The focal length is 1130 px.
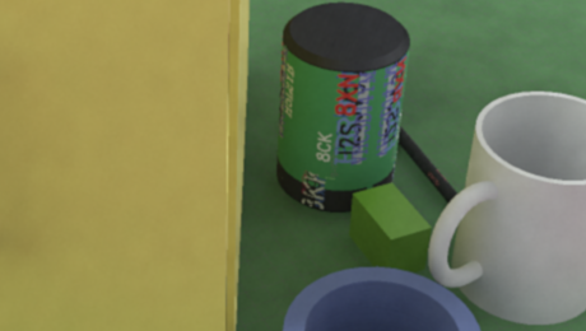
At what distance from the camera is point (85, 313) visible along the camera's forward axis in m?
0.530

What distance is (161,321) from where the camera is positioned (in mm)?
534

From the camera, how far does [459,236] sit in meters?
0.639

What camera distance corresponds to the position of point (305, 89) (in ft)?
2.118

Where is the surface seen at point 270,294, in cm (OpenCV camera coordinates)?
(-1.3, 7.3, 63.6)

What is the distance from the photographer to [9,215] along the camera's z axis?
1.618 ft

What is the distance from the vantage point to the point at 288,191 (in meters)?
0.699

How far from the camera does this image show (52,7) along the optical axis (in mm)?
430

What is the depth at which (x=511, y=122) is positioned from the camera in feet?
2.093

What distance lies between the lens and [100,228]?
1.634 ft
